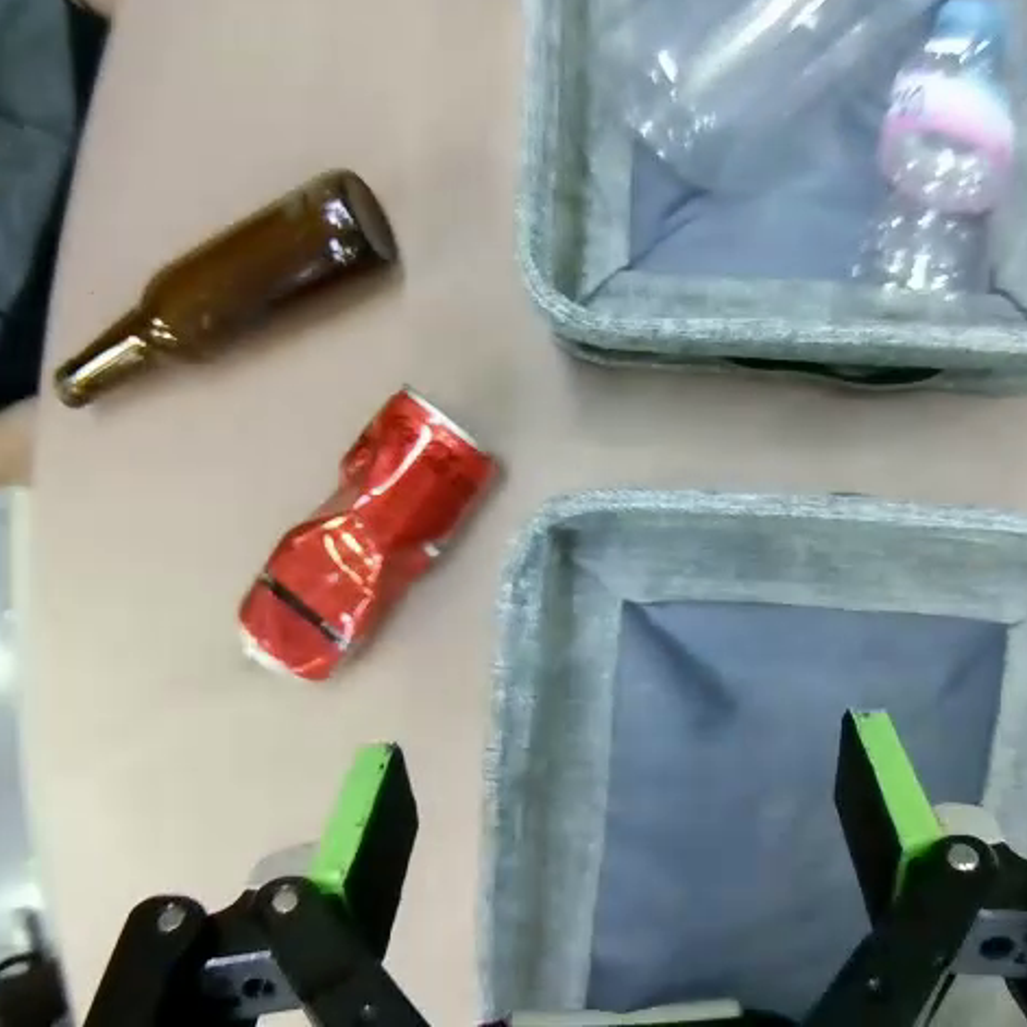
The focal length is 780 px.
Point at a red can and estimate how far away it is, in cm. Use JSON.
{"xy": [417, 472], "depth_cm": 29.5}
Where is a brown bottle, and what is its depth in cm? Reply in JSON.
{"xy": [325, 232], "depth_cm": 30.0}
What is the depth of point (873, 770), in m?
0.11
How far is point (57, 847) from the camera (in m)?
0.40
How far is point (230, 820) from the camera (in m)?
0.37
